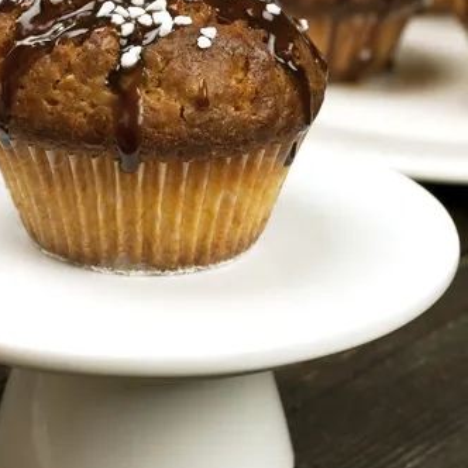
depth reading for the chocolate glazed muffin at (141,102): 45.0 centimetres
